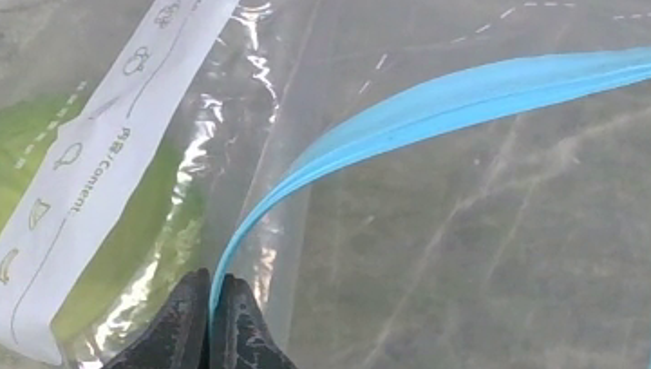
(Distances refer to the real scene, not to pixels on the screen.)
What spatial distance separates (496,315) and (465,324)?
0.016 metres

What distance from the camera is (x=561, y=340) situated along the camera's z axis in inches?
14.82

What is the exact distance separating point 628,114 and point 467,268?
0.396 ft

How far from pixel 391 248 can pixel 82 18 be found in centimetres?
18.0

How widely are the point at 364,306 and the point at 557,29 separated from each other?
17.4 centimetres

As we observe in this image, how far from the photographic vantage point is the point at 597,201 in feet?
1.302

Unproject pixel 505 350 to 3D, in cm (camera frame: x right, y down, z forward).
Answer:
(8.2, 7.7, 36.9)

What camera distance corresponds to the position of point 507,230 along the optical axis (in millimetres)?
383

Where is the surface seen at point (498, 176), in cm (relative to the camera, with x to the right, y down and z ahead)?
(8.3, -0.4, 38.8)

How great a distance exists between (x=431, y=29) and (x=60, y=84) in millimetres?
181

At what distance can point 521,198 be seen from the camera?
388mm

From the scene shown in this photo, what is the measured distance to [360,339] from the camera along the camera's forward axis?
1.163 feet

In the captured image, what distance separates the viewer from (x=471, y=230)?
37.8 centimetres

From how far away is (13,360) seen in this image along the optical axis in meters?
0.317

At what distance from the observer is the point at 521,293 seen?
0.377 m

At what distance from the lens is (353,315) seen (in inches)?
14.02

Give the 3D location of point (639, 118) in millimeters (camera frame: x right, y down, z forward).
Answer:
(158, -33, 413)
